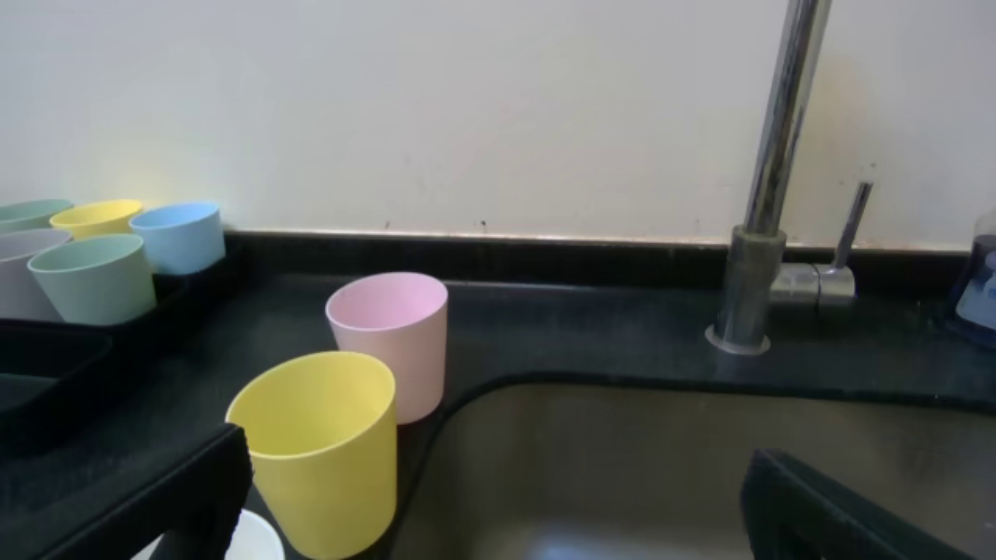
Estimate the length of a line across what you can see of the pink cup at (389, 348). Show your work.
Real size: about 6.8 cm
Edge pixels: (340, 348), (445, 348)
Size in pixels = 445 - 340 = 105 px
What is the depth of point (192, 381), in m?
0.393
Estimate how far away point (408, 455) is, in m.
0.320
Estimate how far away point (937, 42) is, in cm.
41.0
